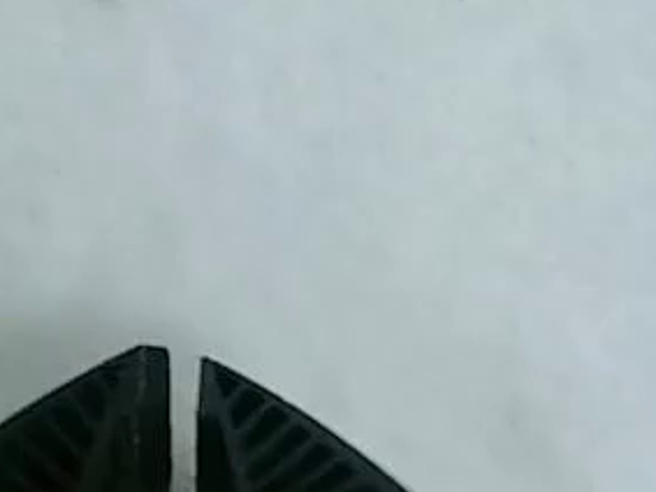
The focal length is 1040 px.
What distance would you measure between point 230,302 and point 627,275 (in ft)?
0.168

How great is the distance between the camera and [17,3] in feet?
0.466

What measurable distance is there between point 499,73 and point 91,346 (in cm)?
6.5

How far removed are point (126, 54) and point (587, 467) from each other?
0.081m

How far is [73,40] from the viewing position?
0.140 meters

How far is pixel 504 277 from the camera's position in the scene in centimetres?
13.9

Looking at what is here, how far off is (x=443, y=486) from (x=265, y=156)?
0.049 meters

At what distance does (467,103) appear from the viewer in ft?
0.461

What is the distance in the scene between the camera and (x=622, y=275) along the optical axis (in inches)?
5.46

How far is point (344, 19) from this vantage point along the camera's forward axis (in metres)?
0.140

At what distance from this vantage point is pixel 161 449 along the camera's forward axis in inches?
4.90

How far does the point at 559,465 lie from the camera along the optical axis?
0.137m

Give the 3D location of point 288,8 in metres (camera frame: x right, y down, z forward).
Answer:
(-0.005, -0.032, 0.140)

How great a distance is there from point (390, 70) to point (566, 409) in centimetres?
5.0

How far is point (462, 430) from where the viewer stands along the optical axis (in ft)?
0.450

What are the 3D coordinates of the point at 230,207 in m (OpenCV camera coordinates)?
(-0.013, -0.005, 0.138)

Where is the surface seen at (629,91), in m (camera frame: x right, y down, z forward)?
(0.039, -0.020, 0.141)
